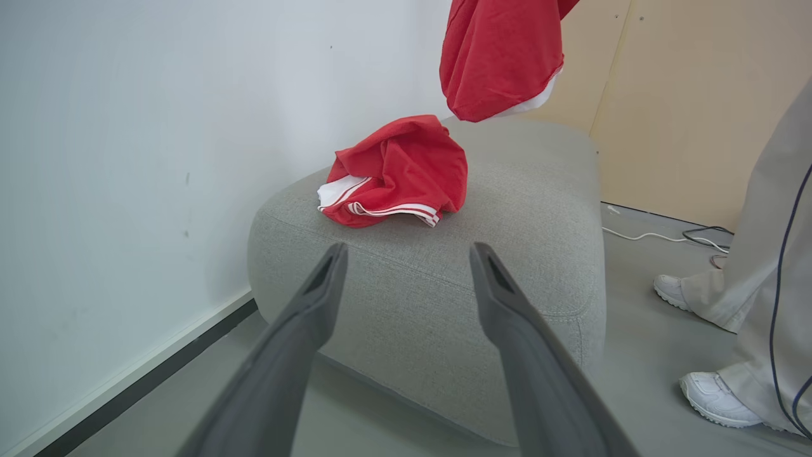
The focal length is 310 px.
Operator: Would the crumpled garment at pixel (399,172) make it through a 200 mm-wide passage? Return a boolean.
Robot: true
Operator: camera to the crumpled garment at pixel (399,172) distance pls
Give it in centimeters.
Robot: around 41.9 cm
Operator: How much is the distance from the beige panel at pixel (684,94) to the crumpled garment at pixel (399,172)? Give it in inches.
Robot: around 55.8 in
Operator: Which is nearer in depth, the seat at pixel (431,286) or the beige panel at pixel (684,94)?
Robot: the seat
